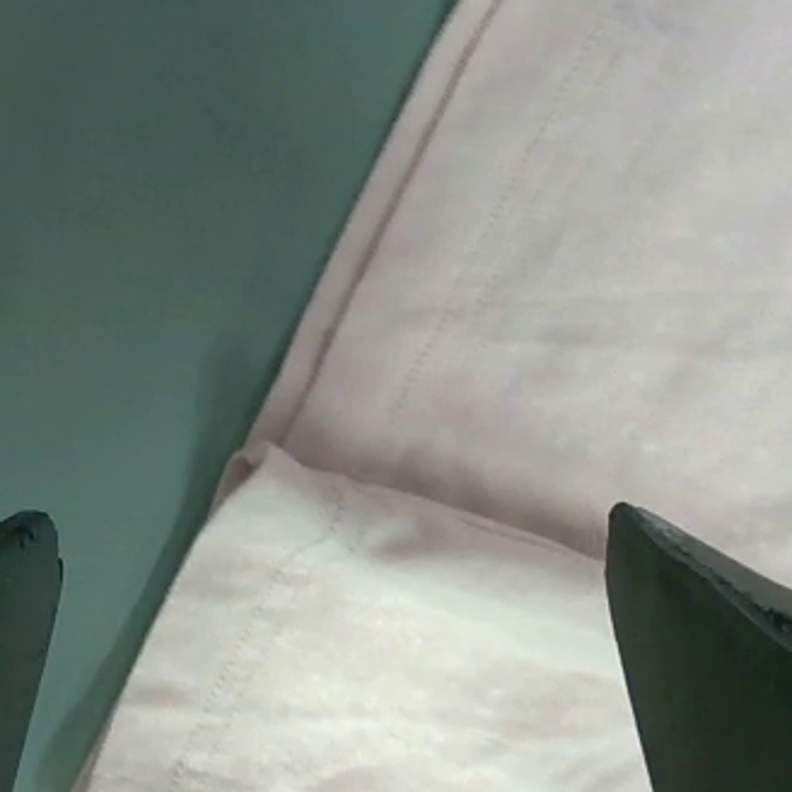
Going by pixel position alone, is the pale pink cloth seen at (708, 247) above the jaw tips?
Yes.

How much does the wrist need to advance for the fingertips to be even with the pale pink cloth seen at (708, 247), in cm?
~7.9 cm.

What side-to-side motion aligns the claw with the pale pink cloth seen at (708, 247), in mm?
Right 83 mm.

